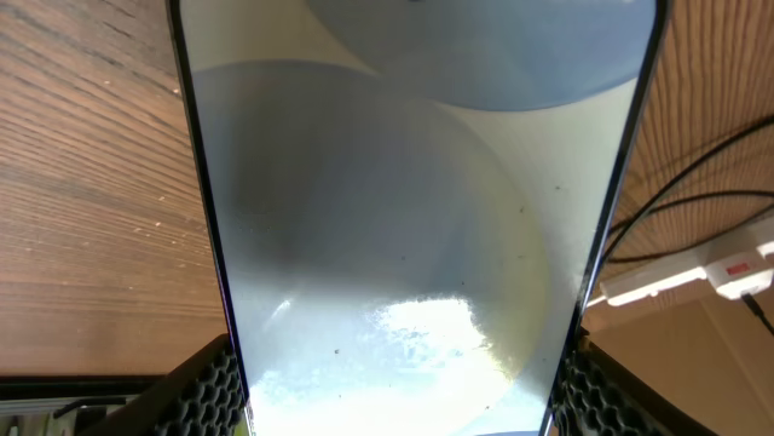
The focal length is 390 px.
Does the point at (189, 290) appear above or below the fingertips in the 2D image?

above

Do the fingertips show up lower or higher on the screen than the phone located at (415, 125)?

lower

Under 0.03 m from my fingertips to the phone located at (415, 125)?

no

